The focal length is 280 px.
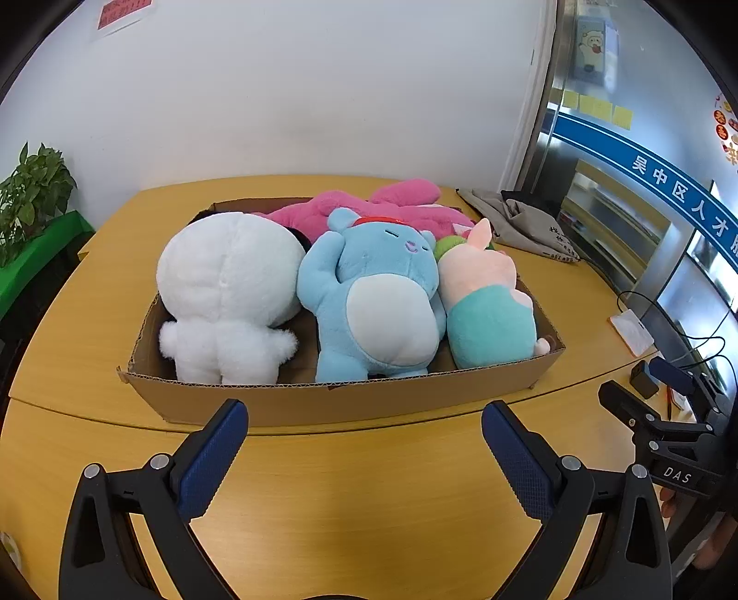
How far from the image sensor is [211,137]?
643mm

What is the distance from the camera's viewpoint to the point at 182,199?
0.610m

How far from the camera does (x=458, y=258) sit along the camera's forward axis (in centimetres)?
31.4

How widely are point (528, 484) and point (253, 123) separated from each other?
93.9 cm

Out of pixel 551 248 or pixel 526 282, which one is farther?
pixel 551 248

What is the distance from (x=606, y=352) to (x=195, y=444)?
62.0 cm

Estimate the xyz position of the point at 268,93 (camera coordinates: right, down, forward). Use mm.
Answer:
(-281, -647, 592)

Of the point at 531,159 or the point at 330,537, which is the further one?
the point at 531,159

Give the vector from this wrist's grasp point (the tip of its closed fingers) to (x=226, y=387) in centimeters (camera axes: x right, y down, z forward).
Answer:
(-10.0, 1.5, 5.3)

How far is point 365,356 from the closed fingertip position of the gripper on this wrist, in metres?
0.117

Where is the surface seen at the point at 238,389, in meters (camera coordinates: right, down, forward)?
(-0.092, 0.051, 0.186)

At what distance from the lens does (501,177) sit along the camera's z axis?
0.912 m

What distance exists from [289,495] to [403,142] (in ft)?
3.086

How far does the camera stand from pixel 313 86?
60.6 centimetres

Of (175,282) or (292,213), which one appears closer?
(175,282)

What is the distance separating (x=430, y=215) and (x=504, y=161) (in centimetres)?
79.5

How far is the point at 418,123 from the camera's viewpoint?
73.9 centimetres

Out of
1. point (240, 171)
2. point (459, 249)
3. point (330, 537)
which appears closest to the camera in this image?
point (330, 537)

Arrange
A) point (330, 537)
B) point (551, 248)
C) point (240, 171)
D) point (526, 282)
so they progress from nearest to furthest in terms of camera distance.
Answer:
point (330, 537) < point (526, 282) < point (551, 248) < point (240, 171)

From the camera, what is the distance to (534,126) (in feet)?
2.447

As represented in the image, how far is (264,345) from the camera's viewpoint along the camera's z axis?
0.246 meters

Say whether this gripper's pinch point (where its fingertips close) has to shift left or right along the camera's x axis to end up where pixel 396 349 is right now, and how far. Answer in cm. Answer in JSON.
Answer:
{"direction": "right", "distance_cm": 2.8}

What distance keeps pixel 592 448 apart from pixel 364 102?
3.171ft

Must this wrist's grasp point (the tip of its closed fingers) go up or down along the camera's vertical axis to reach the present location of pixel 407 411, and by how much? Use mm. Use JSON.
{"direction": "down", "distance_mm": 59}

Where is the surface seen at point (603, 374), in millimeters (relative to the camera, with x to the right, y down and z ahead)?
(420, 99, 363)

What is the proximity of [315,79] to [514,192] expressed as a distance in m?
0.748

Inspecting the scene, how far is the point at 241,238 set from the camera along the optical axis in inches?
9.03
